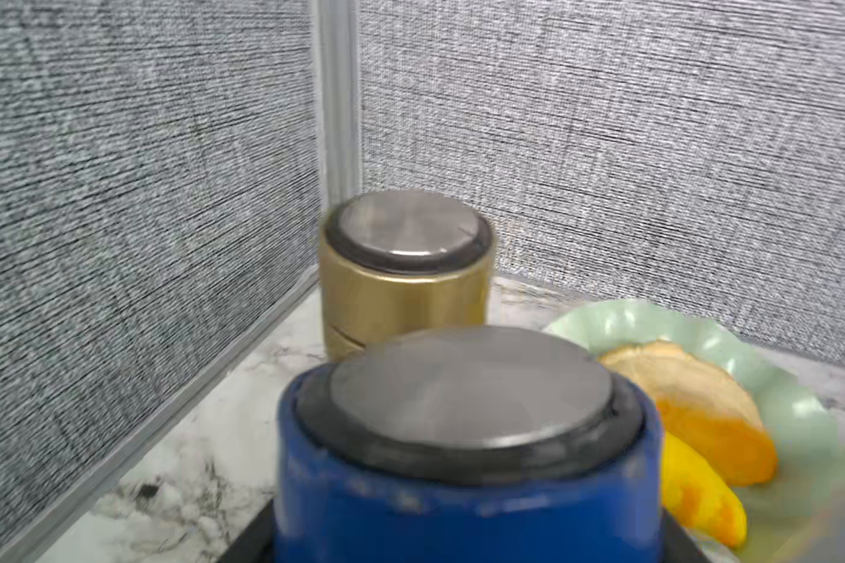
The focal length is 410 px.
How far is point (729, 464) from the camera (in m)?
0.284
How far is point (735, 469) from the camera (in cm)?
28.5
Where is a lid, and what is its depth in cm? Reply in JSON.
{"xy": [404, 232], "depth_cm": 13.4}
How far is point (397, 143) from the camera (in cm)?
54.1
